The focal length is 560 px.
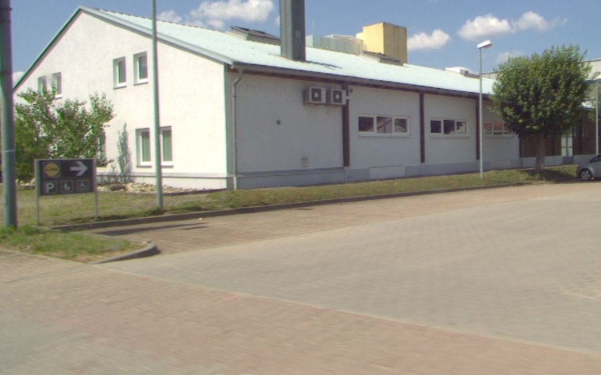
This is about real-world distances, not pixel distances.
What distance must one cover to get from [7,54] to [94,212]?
12.9ft

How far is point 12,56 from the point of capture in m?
11.0

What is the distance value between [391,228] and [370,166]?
1251 cm

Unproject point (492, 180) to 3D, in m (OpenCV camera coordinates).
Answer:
(8.74, -0.31, 24.65)

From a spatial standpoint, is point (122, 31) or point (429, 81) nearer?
point (122, 31)

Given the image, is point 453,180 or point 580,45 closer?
point 453,180

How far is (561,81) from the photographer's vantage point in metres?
24.8

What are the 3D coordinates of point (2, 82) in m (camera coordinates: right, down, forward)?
(-5.17, -1.80, 10.92)

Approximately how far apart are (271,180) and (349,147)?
3.93 metres

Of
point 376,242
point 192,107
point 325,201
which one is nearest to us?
point 376,242

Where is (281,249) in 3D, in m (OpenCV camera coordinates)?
(-0.26, 0.88, 8.64)

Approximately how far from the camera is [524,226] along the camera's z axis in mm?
10080

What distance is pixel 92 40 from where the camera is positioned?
25208 millimetres

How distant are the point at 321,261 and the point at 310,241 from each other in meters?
1.89

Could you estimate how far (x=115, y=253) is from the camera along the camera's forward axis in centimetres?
851

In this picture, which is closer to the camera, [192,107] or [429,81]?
[192,107]

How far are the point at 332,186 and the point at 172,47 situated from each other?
7.42 metres

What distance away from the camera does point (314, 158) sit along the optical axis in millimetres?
20923

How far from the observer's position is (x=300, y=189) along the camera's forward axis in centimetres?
1733

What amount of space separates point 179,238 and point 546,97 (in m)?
21.3

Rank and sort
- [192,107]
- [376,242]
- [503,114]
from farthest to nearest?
[503,114], [192,107], [376,242]

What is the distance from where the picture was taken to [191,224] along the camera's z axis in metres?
12.5

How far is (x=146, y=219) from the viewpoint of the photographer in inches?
523
